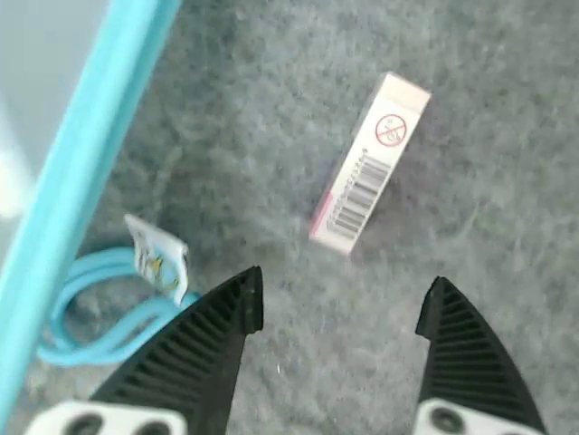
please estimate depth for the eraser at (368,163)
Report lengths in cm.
14.1 cm
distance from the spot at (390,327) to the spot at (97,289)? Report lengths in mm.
123 mm
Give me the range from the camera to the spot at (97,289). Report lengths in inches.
6.7 in
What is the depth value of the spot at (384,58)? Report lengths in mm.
149 mm
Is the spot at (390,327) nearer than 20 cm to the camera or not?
Yes
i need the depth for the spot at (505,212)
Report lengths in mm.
161 mm
